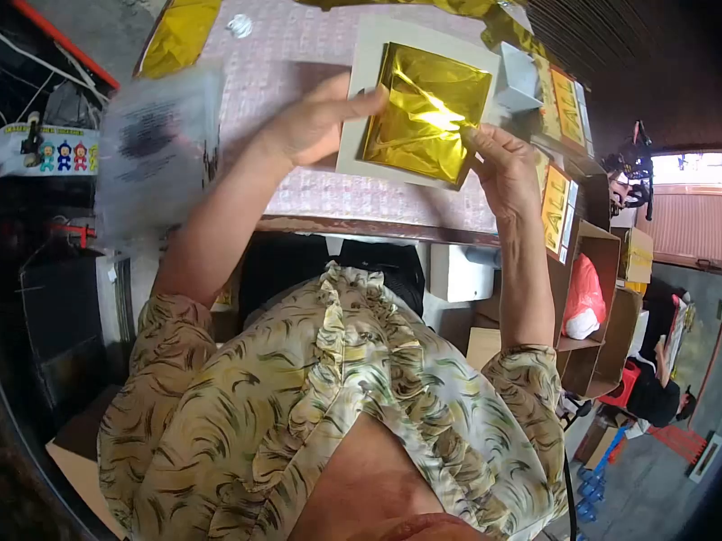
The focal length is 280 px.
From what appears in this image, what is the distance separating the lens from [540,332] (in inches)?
12.98

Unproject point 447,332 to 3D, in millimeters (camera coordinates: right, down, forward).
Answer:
(394, 278, 1194)

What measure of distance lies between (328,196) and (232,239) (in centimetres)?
15.7

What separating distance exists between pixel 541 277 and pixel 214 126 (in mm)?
492

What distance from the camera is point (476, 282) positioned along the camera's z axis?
1079mm

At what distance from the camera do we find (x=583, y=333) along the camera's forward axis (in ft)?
2.714

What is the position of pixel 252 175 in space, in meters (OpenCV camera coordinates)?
(-0.107, -0.095, 0.252)

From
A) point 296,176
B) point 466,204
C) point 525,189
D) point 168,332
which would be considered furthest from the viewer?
point 466,204

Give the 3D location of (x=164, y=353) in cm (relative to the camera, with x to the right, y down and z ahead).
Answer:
(-17.3, 7.5, 19.3)

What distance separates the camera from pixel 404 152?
278 mm

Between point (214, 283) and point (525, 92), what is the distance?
0.573m

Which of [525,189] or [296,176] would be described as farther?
[296,176]

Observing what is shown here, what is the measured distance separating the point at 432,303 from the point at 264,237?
0.864 meters

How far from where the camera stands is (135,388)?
0.154 m

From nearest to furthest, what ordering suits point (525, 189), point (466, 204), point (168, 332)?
1. point (168, 332)
2. point (525, 189)
3. point (466, 204)

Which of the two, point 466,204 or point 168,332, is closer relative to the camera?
point 168,332

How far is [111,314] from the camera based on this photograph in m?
0.768

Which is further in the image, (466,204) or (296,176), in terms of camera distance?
(466,204)

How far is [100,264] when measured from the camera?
0.738m

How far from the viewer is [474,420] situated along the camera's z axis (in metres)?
0.208

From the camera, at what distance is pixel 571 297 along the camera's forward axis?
83.3cm

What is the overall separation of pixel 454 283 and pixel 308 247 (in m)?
0.681

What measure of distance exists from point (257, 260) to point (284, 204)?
8.32 inches
